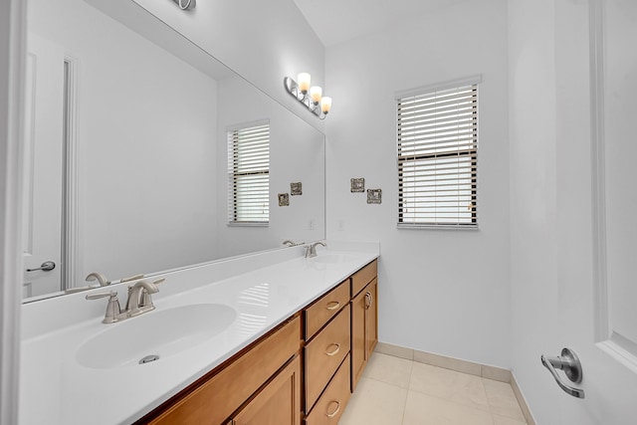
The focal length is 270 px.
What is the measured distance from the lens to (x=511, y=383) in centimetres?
180

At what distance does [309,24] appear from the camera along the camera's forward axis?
7.29ft

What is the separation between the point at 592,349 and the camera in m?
0.45

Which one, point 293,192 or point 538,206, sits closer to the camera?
point 538,206

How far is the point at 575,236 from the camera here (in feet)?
1.61

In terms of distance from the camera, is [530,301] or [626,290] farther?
[530,301]

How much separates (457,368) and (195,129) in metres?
2.33

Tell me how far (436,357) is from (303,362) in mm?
1466

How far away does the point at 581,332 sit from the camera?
481 mm

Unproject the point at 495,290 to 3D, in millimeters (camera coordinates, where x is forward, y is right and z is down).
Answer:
(1864, 1240, 545)

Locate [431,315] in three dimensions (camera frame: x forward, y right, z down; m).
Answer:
(2.05, 0.87, 0.79)

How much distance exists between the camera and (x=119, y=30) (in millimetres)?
938

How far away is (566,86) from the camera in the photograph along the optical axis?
52cm

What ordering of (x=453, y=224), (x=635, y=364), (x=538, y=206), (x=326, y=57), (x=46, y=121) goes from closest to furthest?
(x=635, y=364)
(x=46, y=121)
(x=538, y=206)
(x=453, y=224)
(x=326, y=57)

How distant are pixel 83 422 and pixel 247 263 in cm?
111

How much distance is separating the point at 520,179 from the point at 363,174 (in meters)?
1.08

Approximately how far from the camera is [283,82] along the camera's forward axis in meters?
1.95

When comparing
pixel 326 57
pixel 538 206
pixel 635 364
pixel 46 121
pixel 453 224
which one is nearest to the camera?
pixel 635 364

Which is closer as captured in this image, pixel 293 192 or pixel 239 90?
pixel 239 90

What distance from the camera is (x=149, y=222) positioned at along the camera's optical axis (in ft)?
3.42

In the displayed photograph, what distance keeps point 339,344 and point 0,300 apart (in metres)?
1.37

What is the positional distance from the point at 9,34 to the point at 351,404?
1.97m

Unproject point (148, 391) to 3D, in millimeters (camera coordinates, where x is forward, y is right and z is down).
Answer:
(501, -320, 338)
